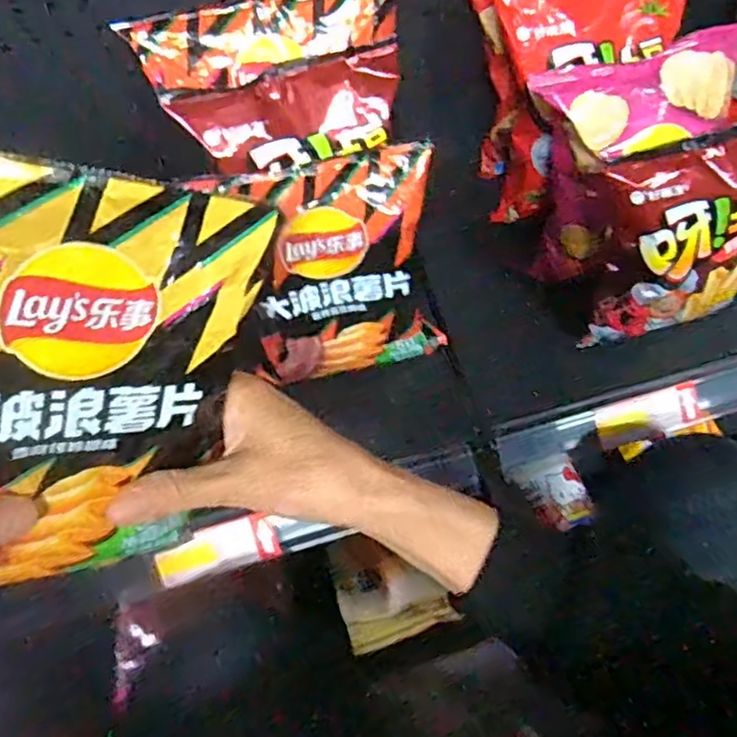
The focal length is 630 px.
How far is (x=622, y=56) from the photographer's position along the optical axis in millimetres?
496

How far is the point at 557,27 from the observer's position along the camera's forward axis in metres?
0.476

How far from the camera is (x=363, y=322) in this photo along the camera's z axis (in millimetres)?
481

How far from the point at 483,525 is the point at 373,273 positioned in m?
0.195

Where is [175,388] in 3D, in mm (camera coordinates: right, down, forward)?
(-89, 8, 301)

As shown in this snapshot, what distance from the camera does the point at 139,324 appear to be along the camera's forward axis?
0.281 m

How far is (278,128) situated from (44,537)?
0.981 ft

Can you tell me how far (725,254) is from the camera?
0.446m

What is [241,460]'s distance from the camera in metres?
0.327

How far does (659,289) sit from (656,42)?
216mm

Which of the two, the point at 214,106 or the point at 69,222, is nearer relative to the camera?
the point at 69,222

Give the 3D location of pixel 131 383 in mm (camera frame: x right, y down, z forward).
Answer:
(-105, 6, 289)

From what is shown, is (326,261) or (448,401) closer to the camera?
(326,261)

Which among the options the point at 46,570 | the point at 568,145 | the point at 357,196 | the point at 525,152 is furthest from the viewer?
the point at 525,152

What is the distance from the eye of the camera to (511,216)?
601 mm

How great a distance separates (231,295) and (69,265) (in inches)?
2.85

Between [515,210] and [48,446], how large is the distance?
460 mm

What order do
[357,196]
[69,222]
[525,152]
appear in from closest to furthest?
[69,222] → [357,196] → [525,152]

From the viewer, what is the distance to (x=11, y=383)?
26.0 centimetres

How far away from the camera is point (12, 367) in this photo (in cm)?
25.8

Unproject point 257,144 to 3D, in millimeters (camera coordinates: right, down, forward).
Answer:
(-80, -163, 447)

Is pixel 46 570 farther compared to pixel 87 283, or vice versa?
pixel 46 570

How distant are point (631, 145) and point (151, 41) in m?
0.372
